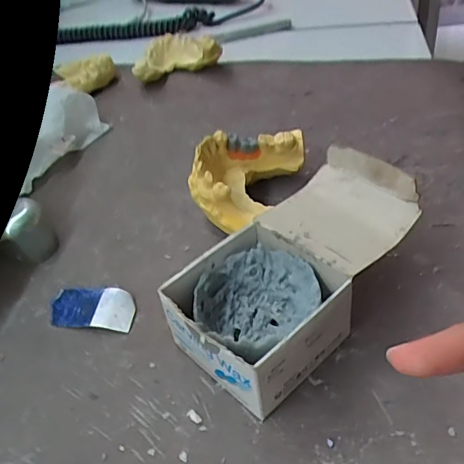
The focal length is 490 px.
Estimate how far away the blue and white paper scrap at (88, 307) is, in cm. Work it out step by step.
Edges: (52, 303), (135, 312)
Physical size ≈ 3.9 cm
Size in the image = √((135 − 52)² + (312 − 303)²) = 83 px
Depth = focal length × physical size ÷ size in the image = 490 × 3.9 ÷ 83 = 23.0 cm
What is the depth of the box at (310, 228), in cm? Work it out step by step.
Edges: (198, 365), (402, 170)
Physical size ≈ 11.8 cm
Size in the image = √((402 − 198)² + (365 − 170)²) = 282 px
Depth = focal length × physical size ÷ size in the image = 490 × 11.8 ÷ 282 = 20.5 cm
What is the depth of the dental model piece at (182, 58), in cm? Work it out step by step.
Edges: (132, 68), (221, 46)
Physical size ≈ 7.7 cm
Size in the image = √((221 − 132)² + (68 − 46)²) = 92 px
Depth = focal length × physical size ÷ size in the image = 490 × 7.7 ÷ 92 = 41.0 cm
